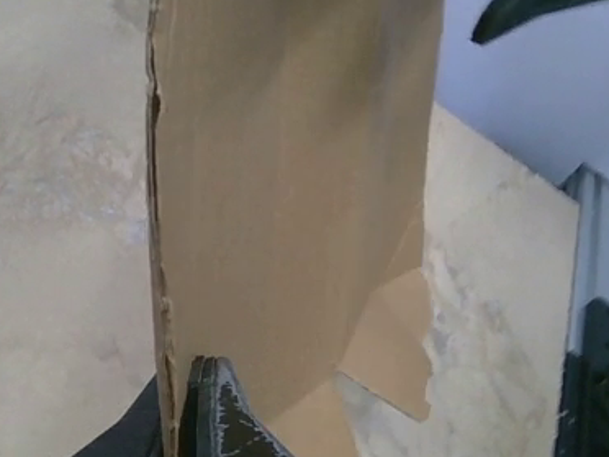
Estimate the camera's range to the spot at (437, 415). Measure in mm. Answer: Roughly 422 mm from the viewpoint.
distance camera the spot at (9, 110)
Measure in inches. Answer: It's about 16.1 in away.
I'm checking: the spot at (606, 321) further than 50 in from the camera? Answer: no
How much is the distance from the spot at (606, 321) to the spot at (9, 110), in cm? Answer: Somewhere around 45.3 cm.
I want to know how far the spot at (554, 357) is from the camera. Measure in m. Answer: That's 0.516 m.
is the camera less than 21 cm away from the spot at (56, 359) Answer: no
